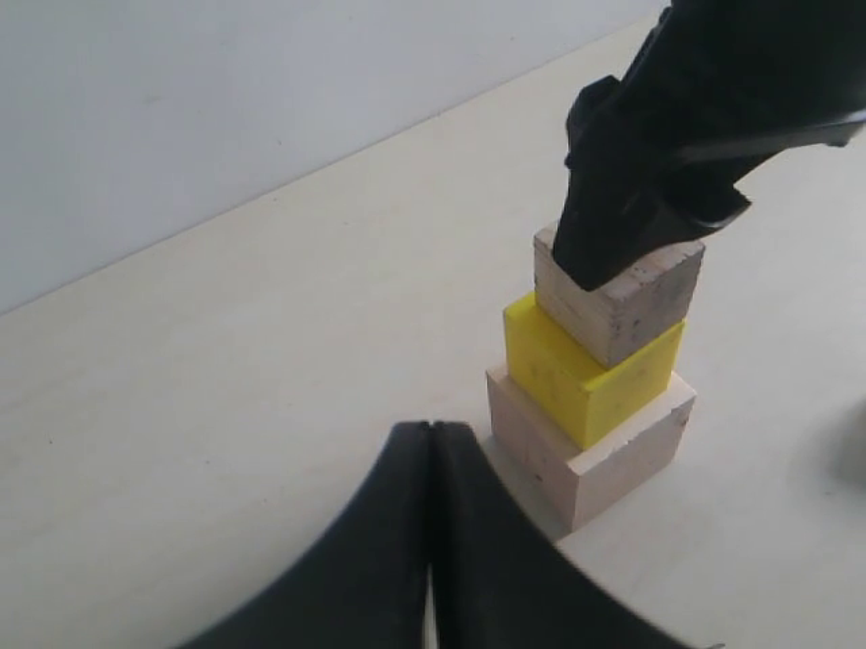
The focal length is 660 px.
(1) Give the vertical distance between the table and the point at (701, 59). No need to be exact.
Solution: 29 cm
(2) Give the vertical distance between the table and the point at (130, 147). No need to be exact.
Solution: 9 cm
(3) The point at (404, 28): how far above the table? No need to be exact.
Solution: 10 cm
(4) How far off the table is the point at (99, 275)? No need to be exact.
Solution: 0 cm
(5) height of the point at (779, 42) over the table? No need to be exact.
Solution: 30 cm
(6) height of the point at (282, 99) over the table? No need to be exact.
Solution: 8 cm
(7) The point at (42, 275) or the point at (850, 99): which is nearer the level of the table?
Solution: The point at (42, 275)
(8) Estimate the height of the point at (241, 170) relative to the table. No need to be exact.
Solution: 3 cm
